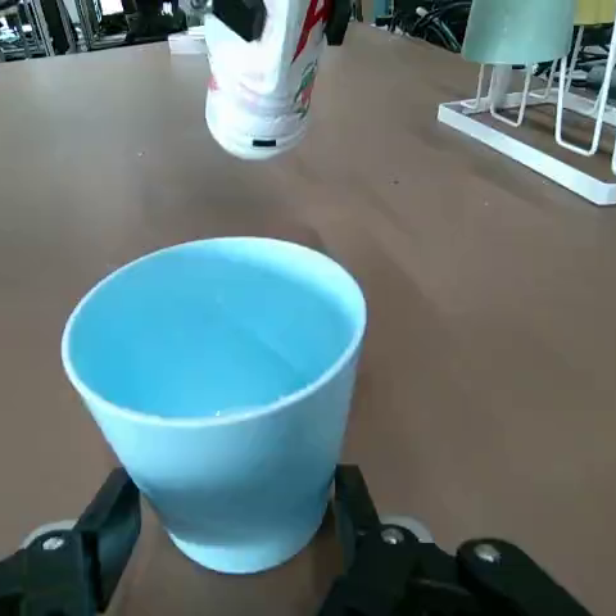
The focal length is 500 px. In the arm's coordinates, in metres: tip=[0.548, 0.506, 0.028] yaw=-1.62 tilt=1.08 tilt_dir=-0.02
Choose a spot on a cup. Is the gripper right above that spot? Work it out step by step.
Cup: pixel (221, 397)
Spot straight below the gripper: (247, 526)
Offset right in the image: about -0.008 m
Offset up in the image: about 0.035 m
Image right, in the arm's axes = (cos(yaw), sin(yaw)) = (cos(-1.62), sin(-1.62)) = (-0.049, -0.999)
Image up, in the arm's axes = (-sin(yaw), cos(yaw)) = (0.999, -0.049)
Move = offset right * image right + offset up * image up = -0.008 * (-0.049, -0.999) + 0.035 * (0.999, -0.049) = (0.035, 0.006) m
Goal = tip + move = (0.548, 0.506) + (0.035, 0.006) = (0.583, 0.512) m
Length of the move = sqrt(0.035^2 + 0.006^2) = 0.036 m
Lined up (within 0.02 m)? 0.036 >= 0.02, so no
